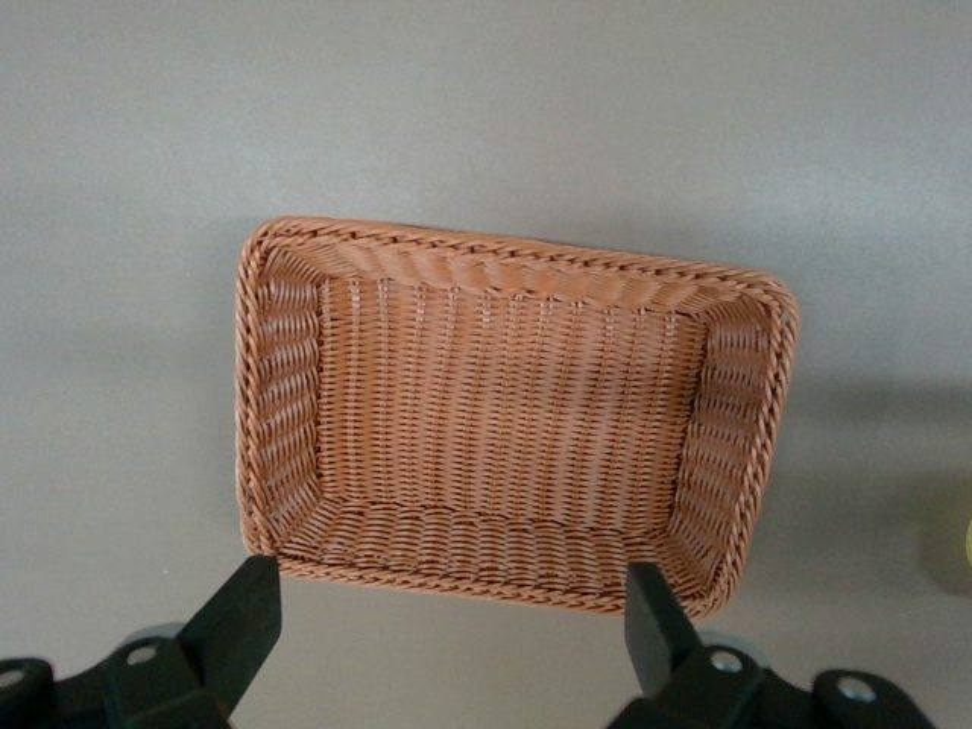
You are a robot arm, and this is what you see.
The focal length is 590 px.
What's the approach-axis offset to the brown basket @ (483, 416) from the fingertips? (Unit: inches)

10.7 in

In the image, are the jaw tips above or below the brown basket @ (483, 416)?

below

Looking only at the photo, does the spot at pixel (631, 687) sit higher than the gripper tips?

no

